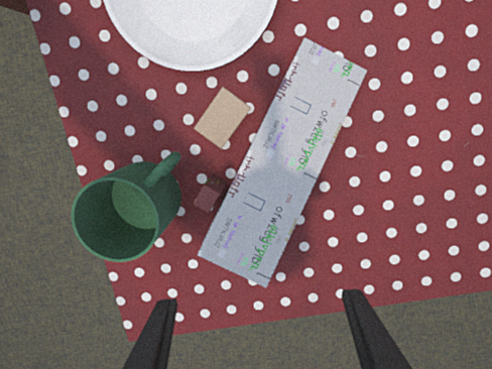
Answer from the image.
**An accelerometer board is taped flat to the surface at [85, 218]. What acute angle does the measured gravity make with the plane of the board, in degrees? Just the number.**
0

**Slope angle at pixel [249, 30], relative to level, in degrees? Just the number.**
36

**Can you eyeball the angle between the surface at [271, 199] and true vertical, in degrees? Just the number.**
71

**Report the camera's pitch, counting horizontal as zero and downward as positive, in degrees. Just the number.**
75

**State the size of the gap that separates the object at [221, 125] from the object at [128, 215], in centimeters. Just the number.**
3.4

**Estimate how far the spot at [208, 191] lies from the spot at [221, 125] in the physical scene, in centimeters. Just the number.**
7.9

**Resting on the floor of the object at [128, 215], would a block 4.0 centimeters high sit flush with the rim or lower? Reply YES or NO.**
YES

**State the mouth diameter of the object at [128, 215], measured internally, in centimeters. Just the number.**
8.0

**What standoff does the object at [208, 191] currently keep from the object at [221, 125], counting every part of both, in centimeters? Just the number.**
3.1

